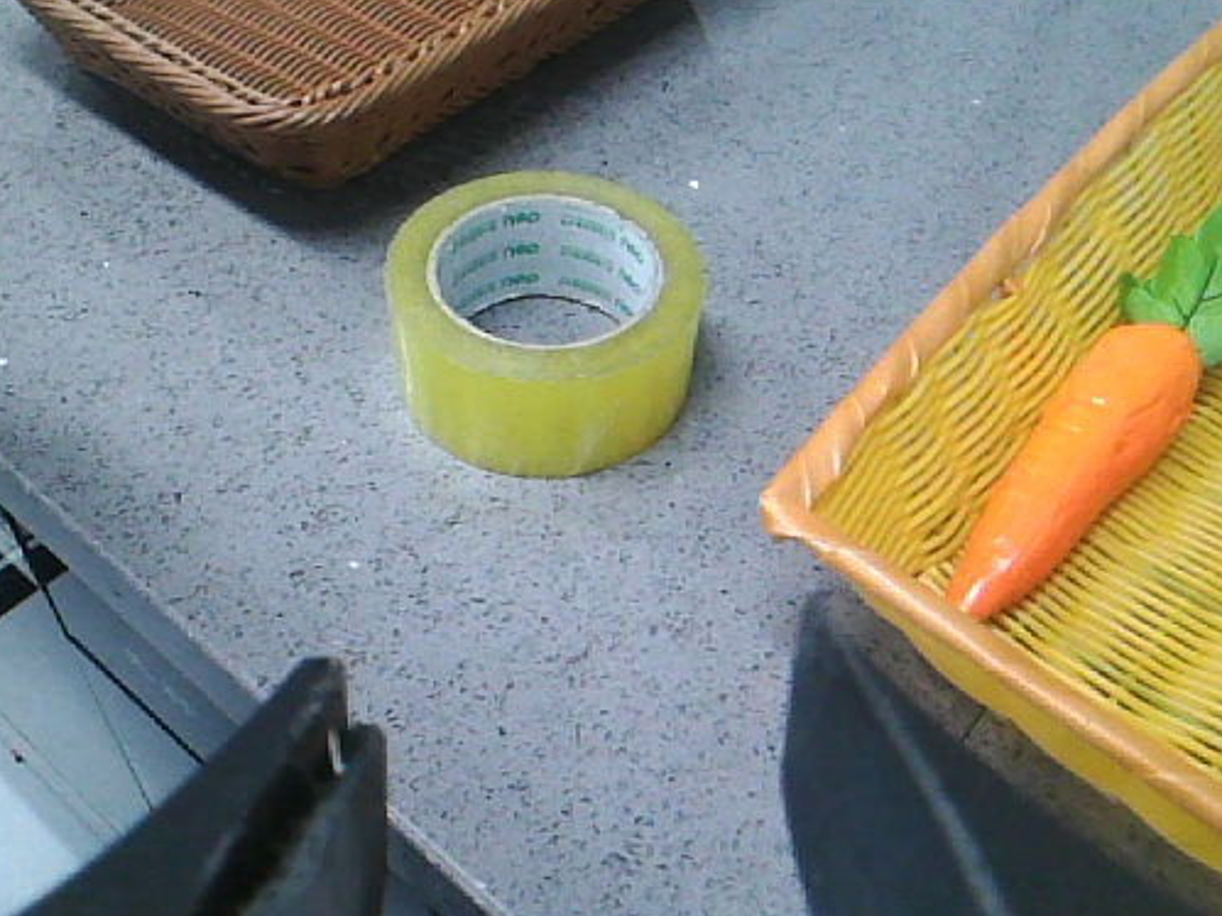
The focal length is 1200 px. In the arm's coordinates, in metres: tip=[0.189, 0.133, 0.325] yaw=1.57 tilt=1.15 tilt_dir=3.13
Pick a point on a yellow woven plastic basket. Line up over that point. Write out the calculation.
Yellow woven plastic basket: pixel (1174, 667)
Where the gripper would land: below the image
Gap right in the image ~ 0.185 m
Gap up in the image ~ 0.144 m
Image right, in the arm's axes = (cos(yaw), sin(yaw)) = (cos(1.57), sin(1.57)) = (0.001, 1.000)
Image up, in the arm's axes = (-sin(yaw), cos(yaw)) = (-1.000, 0.001)
Move = gap right * image right + gap up * image up = 0.185 * (0.001, 1.000) + 0.144 * (-1.000, 0.001) = (-0.144, 0.185) m
Target = tip + move = (0.189, 0.133) + (-0.144, 0.185) = (0.045, 0.318) m
Distance to move = sqrt((-0.144)**2 + 0.185**2) = 0.234 m
Lined up already (within 0.02 m)? 0.234 >= 0.02, so no
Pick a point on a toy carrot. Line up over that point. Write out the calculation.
Toy carrot: pixel (1117, 410)
Where the gripper would land: below the image
Gap right in the image ~ 0.180 m
Gap up in the image ~ 0.215 m
Image right, in the arm's axes = (cos(yaw), sin(yaw)) = (cos(1.57), sin(1.57)) = (0.001, 1.000)
Image up, in the arm's axes = (-sin(yaw), cos(yaw)) = (-1.000, 0.001)
Move = gap right * image right + gap up * image up = 0.180 * (0.001, 1.000) + 0.215 * (-1.000, 0.001) = (-0.215, 0.180) m
Target = tip + move = (0.189, 0.133) + (-0.215, 0.180) = (-0.026, 0.313) m
Distance to move = sqrt((-0.215)**2 + 0.180**2) = 0.280 m
Lined up already (within 0.02 m)? 0.280 >= 0.02, so no
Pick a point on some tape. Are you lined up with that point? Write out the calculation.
Tape: pixel (525, 410)
Where the gripper would land: below the image
Gap right in the image ~ -0.009 m
Gap up in the image ~ 0.218 m
Image right, in the arm's axes = (cos(yaw), sin(yaw)) = (cos(1.57), sin(1.57)) = (0.001, 1.000)
Image up, in the arm's axes = (-sin(yaw), cos(yaw)) = (-1.000, 0.001)
Move = gap right * image right + gap up * image up = -0.009 * (0.001, 1.000) + 0.218 * (-1.000, 0.001) = (-0.218, -0.009) m
Target = tip + move = (0.189, 0.133) + (-0.218, -0.009) = (-0.029, 0.124) m
Distance to move = sqrt((-0.218)**2 + (-0.009)**2) = 0.218 m
Lined up (within 0.02 m)? 0.218 >= 0.02, so no
